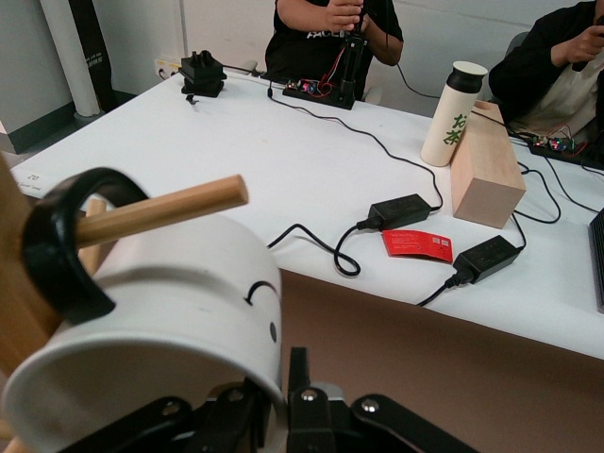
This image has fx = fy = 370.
Question: does the cup at (161, 311) exceed 50 millimetres in distance from the camera
Answer: Yep.

Question: If I'm looking through this camera, how far away is point (163, 18)? [mm]
Answer: 1878 millimetres.

Question: quick q: point (165, 188) under 300 millimetres from the cam?
Answer: Nope.

Question: Is point (92, 272) more than 110 millimetres from where the picture was taken?
Answer: Yep.

Question: Determine whether point (338, 67) or point (188, 302) is closer to the camera.
Answer: Point (188, 302).

Question: Which sits in front relative to the camera, point (266, 181) or point (432, 372)?
Answer: Point (432, 372).

Question: Distance from point (266, 181) to the cup at (161, 311)? [mm]
Answer: 600 millimetres.

